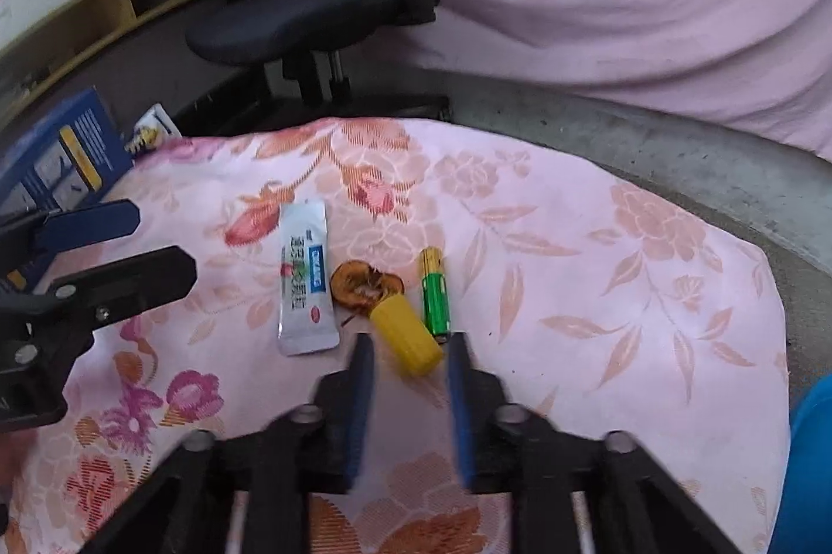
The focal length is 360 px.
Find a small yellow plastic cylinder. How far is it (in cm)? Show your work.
Position in the image: (405, 332)
Endpoints: (381, 300), (429, 373)
Apparent size = sqrt((429 - 381)^2 + (373 - 300)^2) = 87 px
Real size: about 3.3 cm
Distance from the camera = focal length * real size / apparent size = 360 * 3.3 / 87 = 13.7 cm
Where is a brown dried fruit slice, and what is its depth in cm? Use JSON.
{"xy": [364, 289], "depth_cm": 14.8}
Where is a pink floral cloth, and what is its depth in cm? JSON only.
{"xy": [590, 265], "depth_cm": 15.0}
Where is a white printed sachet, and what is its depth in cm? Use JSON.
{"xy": [304, 278], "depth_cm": 14.9}
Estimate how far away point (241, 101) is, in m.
1.24
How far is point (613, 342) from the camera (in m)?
0.13
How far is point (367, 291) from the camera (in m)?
0.15
